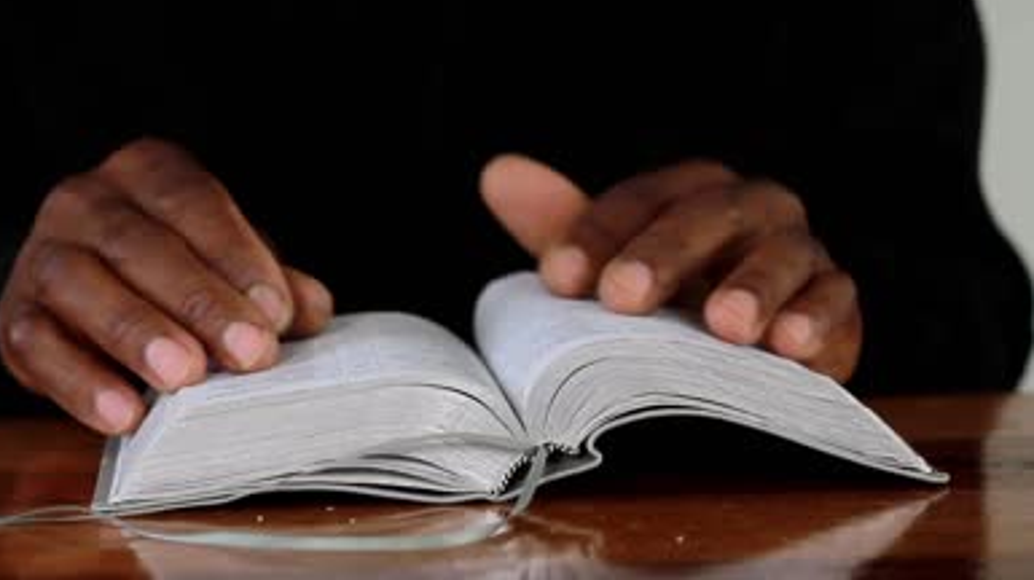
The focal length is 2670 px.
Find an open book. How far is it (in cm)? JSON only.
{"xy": [474, 404], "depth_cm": 76.6}
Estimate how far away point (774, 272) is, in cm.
86.4
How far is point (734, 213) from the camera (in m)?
0.90
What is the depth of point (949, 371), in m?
1.06
